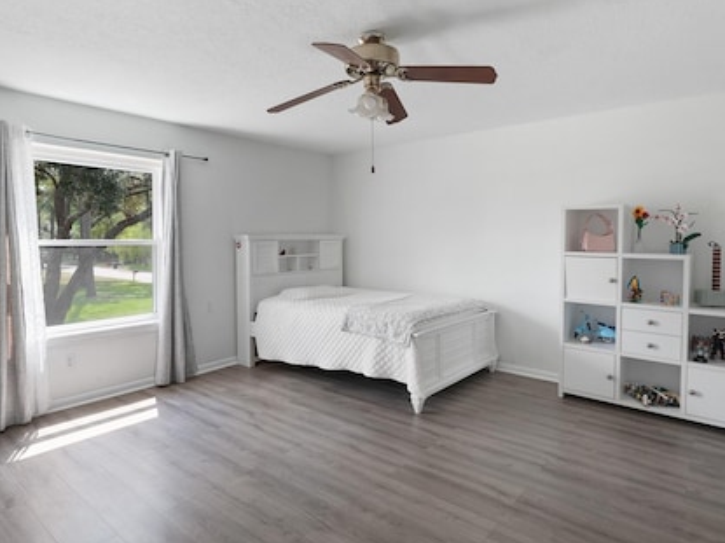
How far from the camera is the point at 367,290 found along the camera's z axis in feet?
17.8

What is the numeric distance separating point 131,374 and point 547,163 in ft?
13.8

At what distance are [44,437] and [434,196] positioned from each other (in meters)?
3.96

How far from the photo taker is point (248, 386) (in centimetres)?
422

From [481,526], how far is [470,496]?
24 centimetres

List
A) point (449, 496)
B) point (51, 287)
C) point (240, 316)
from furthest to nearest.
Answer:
point (240, 316)
point (51, 287)
point (449, 496)

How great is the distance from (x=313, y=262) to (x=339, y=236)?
0.47m

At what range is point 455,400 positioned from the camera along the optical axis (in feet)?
12.6

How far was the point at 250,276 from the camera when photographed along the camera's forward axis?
4.83m

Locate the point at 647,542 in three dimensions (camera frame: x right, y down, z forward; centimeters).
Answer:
(125, 118, 208)

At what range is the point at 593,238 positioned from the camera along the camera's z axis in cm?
378

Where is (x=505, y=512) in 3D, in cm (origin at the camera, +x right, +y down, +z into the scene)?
(70, 117, 231)

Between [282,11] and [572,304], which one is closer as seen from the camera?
[282,11]

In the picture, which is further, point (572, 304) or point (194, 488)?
point (572, 304)

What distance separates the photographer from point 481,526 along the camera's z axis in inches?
86.9

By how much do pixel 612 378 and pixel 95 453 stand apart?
370 cm

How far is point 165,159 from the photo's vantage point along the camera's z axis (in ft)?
13.8

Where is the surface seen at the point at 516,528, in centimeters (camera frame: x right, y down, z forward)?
(71, 118, 219)

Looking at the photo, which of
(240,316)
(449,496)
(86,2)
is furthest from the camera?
(240,316)

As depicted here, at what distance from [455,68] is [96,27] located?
1.82 metres

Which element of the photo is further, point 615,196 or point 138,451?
point 615,196

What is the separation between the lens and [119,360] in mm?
4076

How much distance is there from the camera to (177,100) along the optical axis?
3535mm
